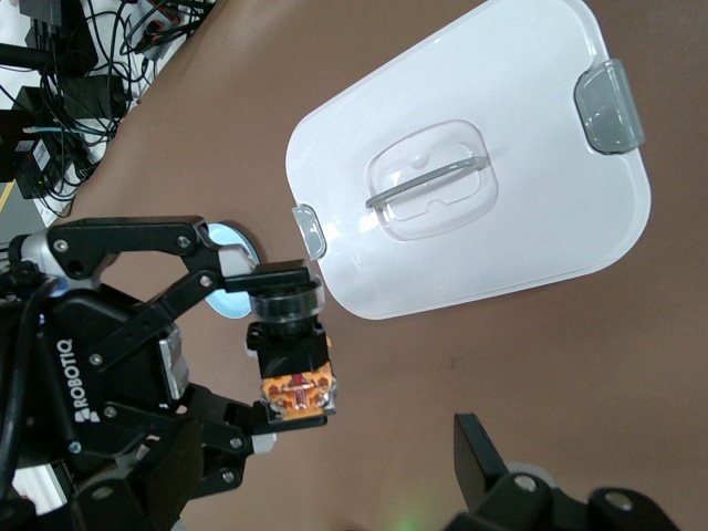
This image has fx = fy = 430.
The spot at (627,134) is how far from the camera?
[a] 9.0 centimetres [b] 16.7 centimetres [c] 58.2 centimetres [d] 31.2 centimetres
[d] 31.2 centimetres
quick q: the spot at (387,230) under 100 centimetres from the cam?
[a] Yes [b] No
[a] Yes
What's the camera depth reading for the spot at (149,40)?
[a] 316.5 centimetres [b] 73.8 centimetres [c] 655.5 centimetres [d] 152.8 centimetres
[b] 73.8 centimetres
